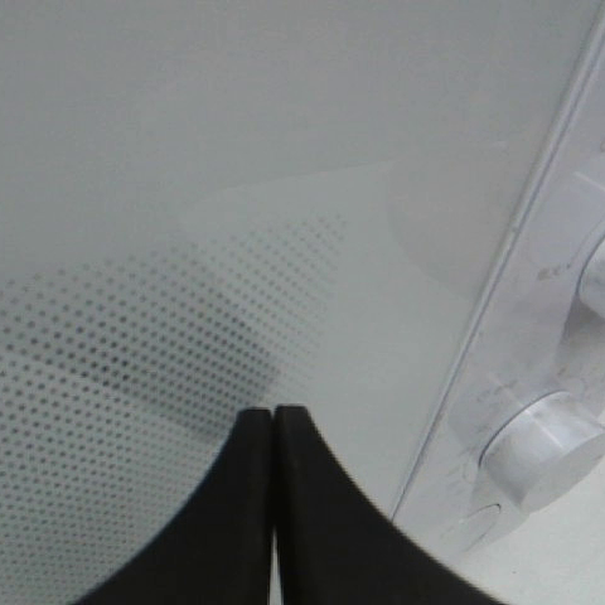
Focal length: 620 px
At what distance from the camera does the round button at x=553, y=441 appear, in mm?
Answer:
approx. 215 millimeters
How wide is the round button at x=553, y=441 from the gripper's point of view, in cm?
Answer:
approx. 4.2 centimeters
